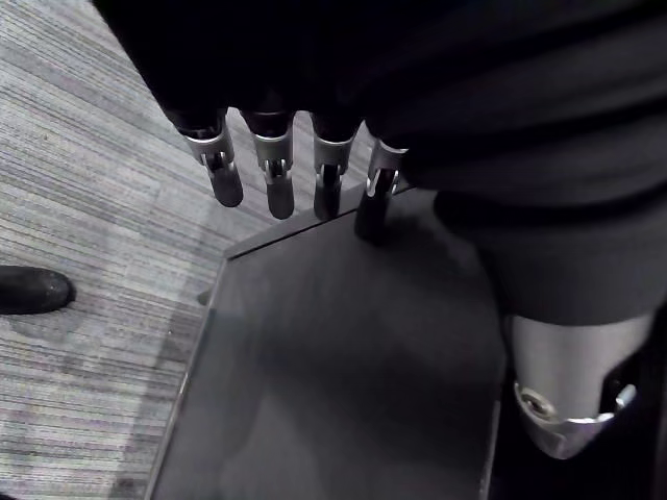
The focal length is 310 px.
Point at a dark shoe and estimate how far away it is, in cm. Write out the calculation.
Pixel: (31, 289)
Opposite edges: (38, 268), (38, 313)
Size in pixels = 313 − 268 = 45 px
Real size ≈ 6.4 cm
Depth = focal length × real size / size in pixels = 310 × 6.4 / 45 = 44.1 cm
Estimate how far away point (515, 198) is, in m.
0.056
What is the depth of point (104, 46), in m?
0.520
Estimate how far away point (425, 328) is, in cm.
12.2
